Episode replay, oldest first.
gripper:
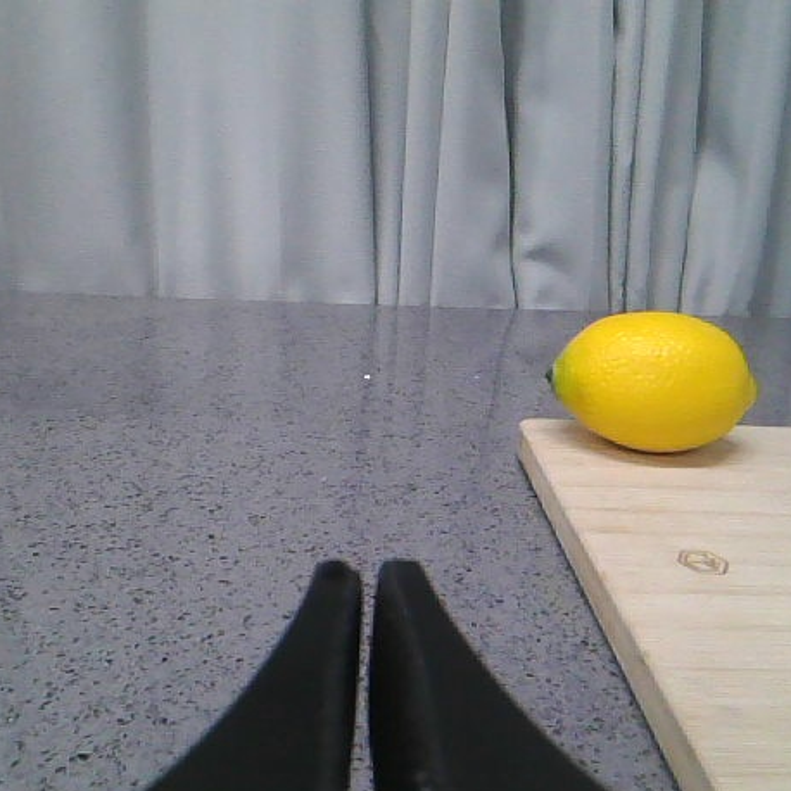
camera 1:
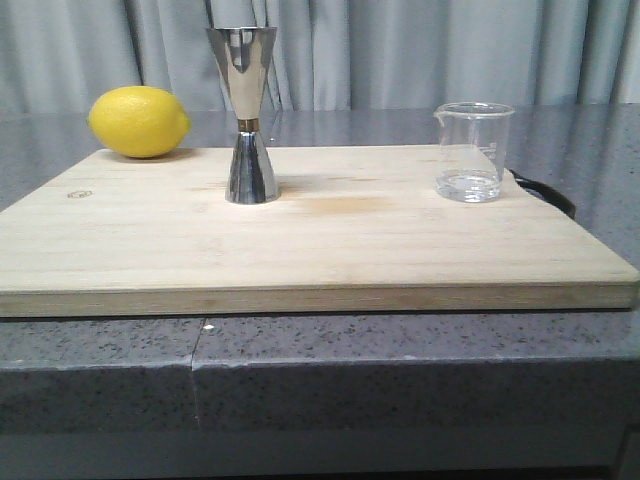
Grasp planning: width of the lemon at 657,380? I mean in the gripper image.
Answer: 8.9 cm
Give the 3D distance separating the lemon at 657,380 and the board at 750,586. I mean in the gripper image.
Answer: Best guess: 10.2 cm.
